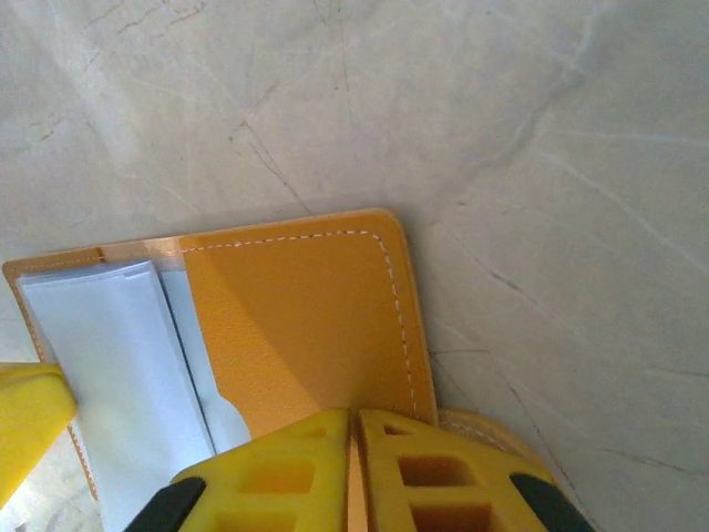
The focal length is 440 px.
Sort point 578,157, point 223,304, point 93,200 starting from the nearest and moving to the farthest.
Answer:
point 578,157, point 223,304, point 93,200

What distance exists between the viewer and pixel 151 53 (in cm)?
9.7

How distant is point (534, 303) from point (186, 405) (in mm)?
98

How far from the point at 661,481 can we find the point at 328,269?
0.216ft

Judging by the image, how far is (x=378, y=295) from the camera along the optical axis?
3.23 inches

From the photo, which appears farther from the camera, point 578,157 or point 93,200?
point 93,200

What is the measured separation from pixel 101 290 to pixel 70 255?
0.112 ft

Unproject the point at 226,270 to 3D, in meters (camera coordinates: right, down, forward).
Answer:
(-0.028, 0.001, 0.100)

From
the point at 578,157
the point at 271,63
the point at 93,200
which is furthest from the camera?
the point at 93,200

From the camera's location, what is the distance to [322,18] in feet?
0.242

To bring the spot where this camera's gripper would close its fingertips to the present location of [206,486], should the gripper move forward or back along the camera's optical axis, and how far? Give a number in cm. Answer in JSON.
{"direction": "back", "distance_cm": 3.1}

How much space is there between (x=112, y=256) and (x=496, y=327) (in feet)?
0.360

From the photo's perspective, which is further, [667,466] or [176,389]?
[176,389]

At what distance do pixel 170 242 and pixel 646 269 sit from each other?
0.100m

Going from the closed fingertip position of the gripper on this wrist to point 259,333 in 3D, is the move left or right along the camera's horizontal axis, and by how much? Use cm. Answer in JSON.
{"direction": "left", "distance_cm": 2.2}

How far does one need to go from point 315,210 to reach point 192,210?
0.037m

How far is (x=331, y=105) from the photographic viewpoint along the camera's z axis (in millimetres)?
78

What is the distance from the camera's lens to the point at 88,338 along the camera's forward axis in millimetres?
131

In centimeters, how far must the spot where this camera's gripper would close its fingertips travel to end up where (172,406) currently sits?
6.0

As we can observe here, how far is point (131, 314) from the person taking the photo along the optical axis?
0.383 feet

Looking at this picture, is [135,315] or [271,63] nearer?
[271,63]

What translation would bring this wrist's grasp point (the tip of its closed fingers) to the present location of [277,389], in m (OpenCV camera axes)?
(-0.019, -0.006, 0.010)

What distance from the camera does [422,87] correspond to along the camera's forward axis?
0.226ft

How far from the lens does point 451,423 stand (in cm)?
8.5

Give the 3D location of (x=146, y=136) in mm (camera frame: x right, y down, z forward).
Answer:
(-50, -32, 107)

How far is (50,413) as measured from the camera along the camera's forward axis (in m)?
0.134

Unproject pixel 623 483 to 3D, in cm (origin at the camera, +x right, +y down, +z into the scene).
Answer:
(4.6, 3.6, 7.2)
